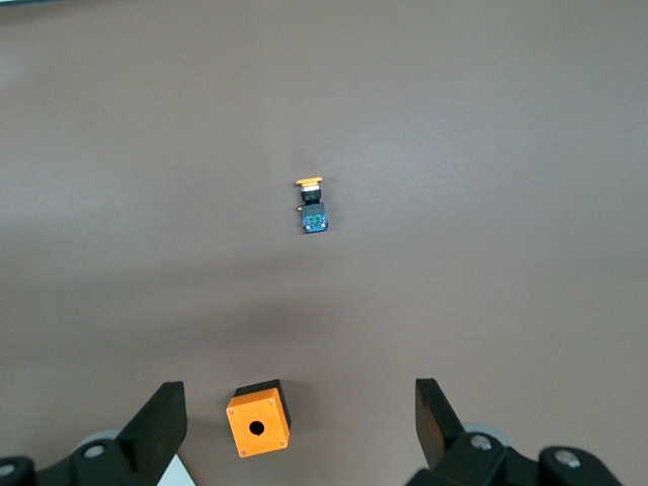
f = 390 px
pixel (378, 309) camera distance (inches):
23.6
pixel (466, 105) depth estimate (inches):
22.4
estimated depth of pixel (479, 194) (inches):
22.8
pixel (221, 129) camera range (inches):
22.7
pixel (378, 309) to pixel (221, 129) dist (inches):
14.1
